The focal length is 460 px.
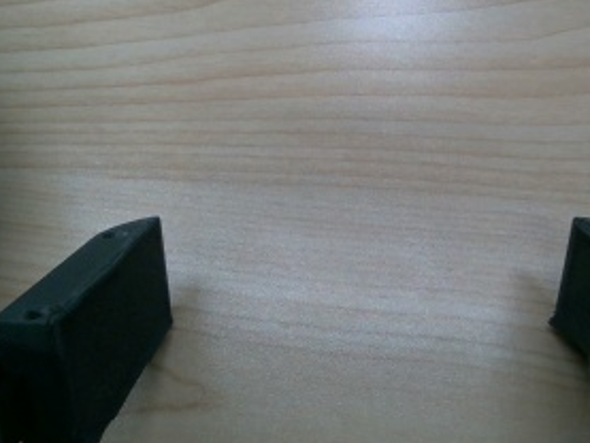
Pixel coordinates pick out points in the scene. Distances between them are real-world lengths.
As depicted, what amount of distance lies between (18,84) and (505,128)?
0.14m

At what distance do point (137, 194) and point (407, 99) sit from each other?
7.7cm

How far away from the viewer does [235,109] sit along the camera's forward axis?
0.425ft

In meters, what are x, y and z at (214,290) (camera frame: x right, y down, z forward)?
(-0.018, 0.016, 0.106)

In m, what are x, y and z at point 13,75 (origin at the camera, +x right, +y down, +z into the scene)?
(-0.083, -0.043, 0.140)

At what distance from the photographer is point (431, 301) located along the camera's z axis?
0.10 meters

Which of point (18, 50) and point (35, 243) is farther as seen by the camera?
point (18, 50)

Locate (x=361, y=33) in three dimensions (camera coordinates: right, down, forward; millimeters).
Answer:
(20, -58, 140)

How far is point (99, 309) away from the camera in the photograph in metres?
0.07

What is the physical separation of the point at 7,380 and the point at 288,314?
0.177 feet

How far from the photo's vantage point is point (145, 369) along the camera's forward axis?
0.10 metres

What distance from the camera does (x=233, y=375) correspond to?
0.320 feet

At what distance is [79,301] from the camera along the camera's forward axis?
0.07 meters

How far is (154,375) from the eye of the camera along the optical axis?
0.323 ft

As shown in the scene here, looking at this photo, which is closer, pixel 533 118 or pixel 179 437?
pixel 179 437

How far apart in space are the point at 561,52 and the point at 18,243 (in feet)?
0.52

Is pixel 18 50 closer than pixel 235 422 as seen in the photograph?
No

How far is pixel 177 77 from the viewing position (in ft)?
0.45

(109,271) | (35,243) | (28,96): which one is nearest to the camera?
(109,271)

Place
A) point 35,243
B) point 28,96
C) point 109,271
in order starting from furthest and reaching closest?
point 28,96, point 35,243, point 109,271

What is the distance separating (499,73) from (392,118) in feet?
0.12

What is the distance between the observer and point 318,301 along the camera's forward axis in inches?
4.07

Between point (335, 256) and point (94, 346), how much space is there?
2.19 inches
